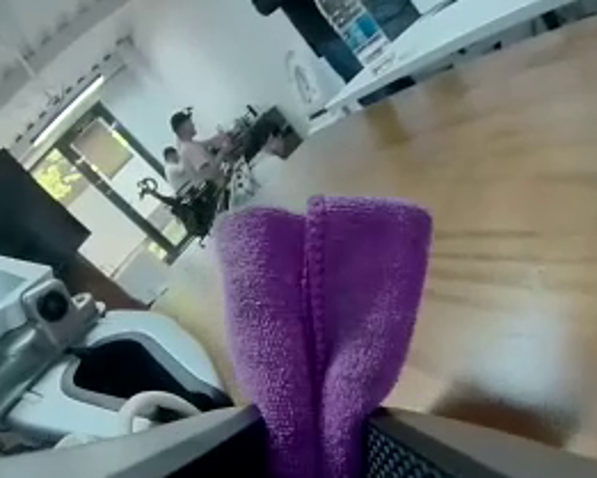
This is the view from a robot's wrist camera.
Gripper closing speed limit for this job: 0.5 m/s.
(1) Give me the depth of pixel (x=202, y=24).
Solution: 3.01m
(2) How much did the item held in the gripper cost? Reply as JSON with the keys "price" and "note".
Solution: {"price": null, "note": "The price can't be told from the photo."}
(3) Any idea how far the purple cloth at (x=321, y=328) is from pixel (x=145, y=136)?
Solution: 5.00m
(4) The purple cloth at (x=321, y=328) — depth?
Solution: 0.10m
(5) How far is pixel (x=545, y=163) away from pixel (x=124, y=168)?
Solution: 4.96m
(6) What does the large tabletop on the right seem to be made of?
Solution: It seems to be made of wood.
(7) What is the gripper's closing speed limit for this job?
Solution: 0.5 m/s
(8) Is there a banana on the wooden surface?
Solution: No, there is no banana on the wooden surface.
